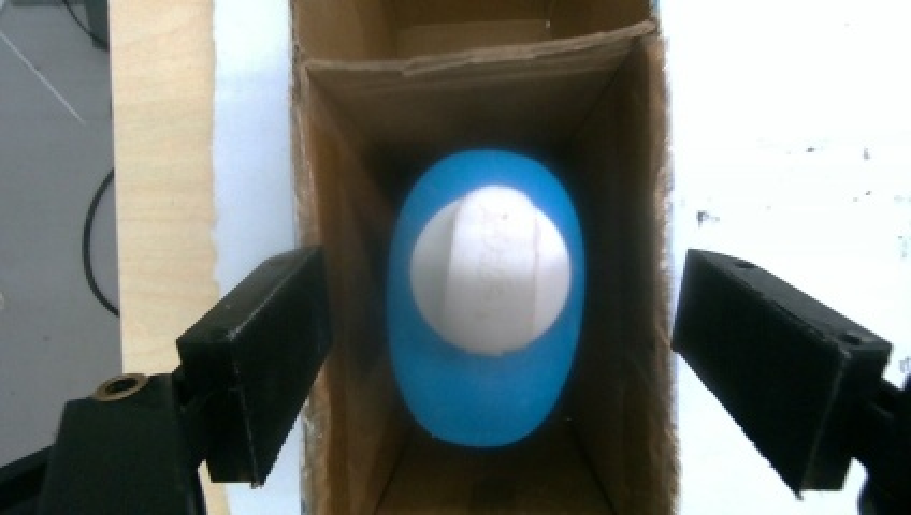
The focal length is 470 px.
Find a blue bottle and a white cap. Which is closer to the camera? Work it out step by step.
Blue bottle: pixel (486, 395), depth: about 11.6 cm
White cap: pixel (488, 267), depth: about 8.9 cm
Depths: 8.9 < 11.6
Answer: white cap
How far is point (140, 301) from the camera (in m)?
0.323
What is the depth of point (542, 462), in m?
0.204
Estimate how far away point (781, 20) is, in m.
0.280
